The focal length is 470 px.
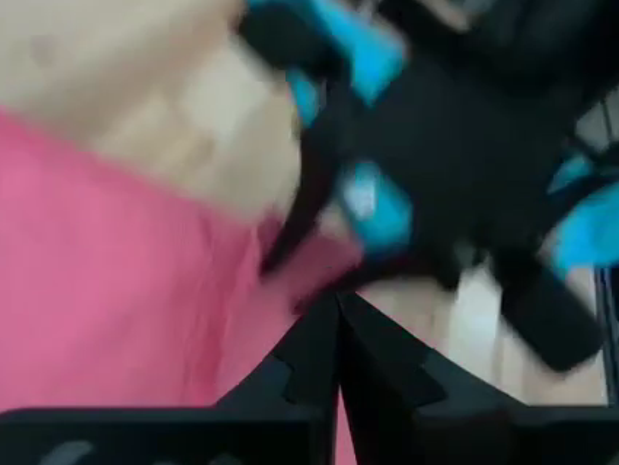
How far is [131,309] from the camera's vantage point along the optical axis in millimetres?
194

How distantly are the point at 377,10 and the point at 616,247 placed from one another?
1.055ft

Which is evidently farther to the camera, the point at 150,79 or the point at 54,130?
the point at 150,79

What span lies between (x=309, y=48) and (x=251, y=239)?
10.5 cm

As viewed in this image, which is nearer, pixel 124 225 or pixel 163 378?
pixel 163 378

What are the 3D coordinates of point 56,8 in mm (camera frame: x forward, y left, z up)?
(262, 145, 129)

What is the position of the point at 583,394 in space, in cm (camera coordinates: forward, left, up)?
(32.9, -18.7, -11.1)

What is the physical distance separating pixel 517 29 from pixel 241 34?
0.100 meters

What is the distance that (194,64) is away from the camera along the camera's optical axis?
0.977 feet

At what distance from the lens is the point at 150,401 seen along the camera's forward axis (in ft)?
0.587

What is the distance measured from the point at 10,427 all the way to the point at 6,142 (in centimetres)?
21.1

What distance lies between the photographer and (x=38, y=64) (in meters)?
0.235

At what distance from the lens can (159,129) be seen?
25.4 cm

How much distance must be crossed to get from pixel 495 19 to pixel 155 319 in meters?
0.173

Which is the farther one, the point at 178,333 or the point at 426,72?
the point at 178,333

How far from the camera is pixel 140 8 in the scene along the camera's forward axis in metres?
0.301

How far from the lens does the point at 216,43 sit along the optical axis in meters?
0.322

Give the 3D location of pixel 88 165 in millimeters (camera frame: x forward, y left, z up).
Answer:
(219, 105, 32)

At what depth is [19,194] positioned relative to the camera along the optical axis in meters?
0.194

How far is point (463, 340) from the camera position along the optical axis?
29.3cm

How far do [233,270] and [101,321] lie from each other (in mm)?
68

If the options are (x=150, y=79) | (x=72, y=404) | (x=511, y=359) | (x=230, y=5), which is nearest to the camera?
(x=72, y=404)

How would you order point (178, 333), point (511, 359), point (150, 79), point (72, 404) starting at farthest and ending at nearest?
point (511, 359), point (150, 79), point (178, 333), point (72, 404)
